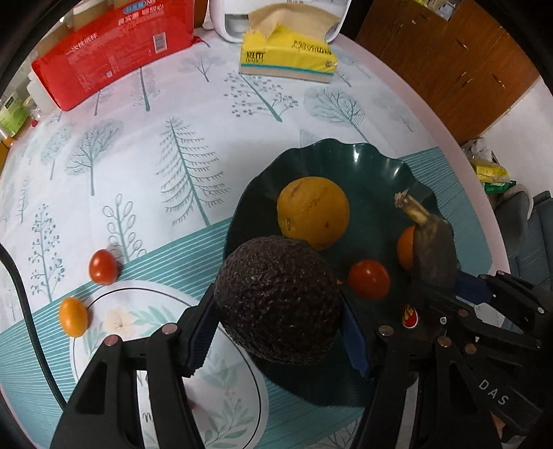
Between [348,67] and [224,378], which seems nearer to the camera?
[224,378]

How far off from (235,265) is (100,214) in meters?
0.173

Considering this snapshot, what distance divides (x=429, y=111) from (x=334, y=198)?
0.402 meters

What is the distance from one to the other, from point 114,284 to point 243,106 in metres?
0.230

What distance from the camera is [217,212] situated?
0.175 meters

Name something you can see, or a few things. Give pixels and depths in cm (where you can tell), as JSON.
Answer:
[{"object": "dark bumpy avocado", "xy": [278, 298], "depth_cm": 7.6}, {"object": "small tomato", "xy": [103, 267], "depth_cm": 12.7}, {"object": "green wavy plate", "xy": [345, 162], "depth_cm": 18.9}, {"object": "large yellow fruit", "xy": [313, 211], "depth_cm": 12.8}, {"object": "kumquat", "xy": [73, 315]}]

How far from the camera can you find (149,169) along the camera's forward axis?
17.7 centimetres

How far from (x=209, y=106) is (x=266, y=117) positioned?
70 mm

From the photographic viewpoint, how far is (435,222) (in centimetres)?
10.4

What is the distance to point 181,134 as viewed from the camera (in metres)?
0.193

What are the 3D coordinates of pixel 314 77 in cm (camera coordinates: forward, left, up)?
(24.2, -5.6, 22.6)

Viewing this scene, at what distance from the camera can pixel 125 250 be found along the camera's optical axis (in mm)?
152

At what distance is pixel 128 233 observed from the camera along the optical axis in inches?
6.18

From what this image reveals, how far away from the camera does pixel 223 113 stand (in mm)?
209

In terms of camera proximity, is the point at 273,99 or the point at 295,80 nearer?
the point at 273,99

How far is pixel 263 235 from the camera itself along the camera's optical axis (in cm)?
15.8

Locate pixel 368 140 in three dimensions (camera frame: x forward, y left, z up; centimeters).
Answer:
(22.9, -11.6, 11.7)

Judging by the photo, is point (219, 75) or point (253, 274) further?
point (219, 75)
